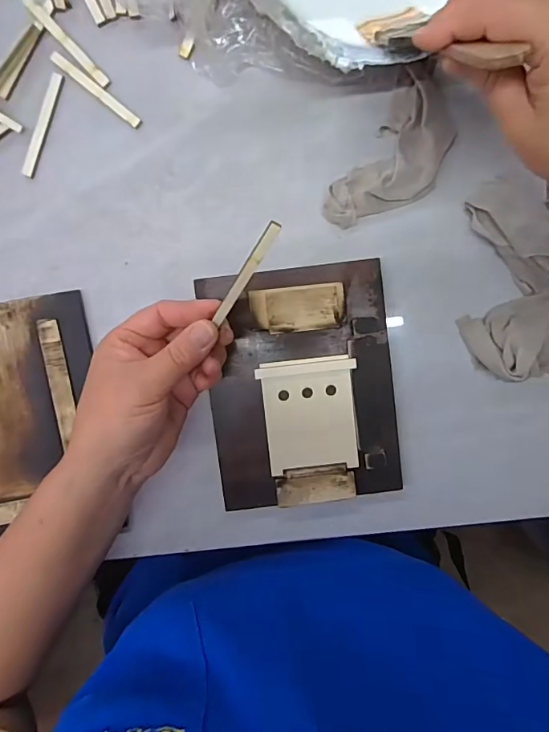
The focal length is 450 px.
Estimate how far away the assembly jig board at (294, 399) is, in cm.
35.8
